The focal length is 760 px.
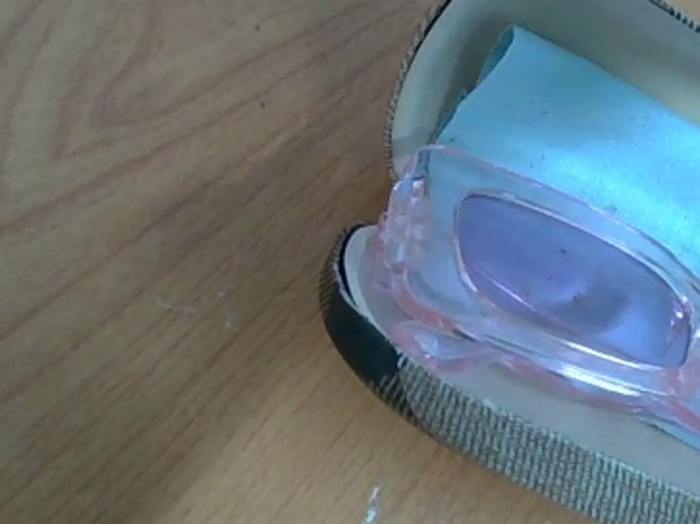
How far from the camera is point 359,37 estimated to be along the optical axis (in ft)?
0.562

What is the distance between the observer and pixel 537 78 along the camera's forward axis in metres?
0.144

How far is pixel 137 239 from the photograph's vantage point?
143 mm

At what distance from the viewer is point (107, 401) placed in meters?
0.133

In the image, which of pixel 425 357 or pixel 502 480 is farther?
pixel 502 480

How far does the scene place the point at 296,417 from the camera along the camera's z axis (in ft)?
0.468

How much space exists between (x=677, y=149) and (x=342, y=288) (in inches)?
3.39

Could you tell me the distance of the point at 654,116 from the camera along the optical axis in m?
0.149

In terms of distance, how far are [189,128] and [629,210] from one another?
0.302ft

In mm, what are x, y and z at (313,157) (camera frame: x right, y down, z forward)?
(-7, -21, 159)

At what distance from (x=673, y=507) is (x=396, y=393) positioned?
4.6cm

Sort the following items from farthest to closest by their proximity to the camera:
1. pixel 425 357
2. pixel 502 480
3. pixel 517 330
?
pixel 502 480, pixel 517 330, pixel 425 357

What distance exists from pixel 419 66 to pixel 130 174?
5.7 centimetres

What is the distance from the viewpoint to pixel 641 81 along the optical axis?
14.4 centimetres

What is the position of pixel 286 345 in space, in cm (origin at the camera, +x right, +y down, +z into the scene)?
(-1.2, 1.6, 14.6)

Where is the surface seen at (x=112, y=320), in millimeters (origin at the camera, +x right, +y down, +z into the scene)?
(-41, 10, 137)

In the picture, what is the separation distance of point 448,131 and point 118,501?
0.090m

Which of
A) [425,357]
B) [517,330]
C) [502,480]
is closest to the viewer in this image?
[425,357]

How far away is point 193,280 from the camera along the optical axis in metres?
0.144

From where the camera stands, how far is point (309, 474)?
0.459 ft

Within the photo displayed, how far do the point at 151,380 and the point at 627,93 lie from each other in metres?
0.105

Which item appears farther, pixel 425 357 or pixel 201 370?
pixel 201 370

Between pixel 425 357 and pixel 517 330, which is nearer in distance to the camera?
pixel 425 357
